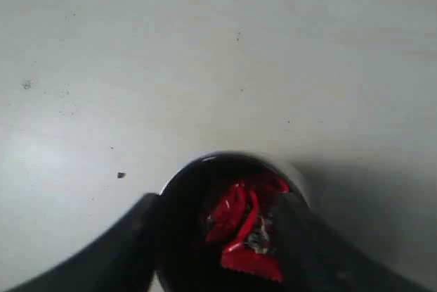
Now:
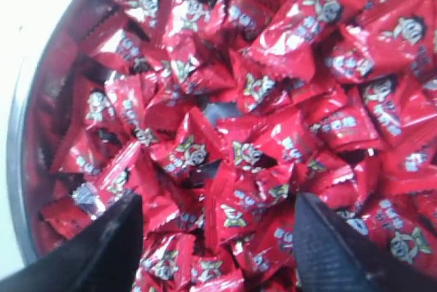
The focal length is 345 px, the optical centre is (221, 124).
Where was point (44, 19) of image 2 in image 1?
out of view
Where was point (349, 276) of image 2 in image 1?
on the gripper
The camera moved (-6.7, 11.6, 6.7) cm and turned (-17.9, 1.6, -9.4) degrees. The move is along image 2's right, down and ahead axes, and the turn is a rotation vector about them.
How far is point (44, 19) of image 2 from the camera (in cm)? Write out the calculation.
Match in image 1: out of view, so can't triangulate
Estimated depth ~ 15.5 cm
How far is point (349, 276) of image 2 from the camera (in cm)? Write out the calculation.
Match in image 1: it moves with the camera, so can't triangulate
Estimated depth ~ 7.4 cm
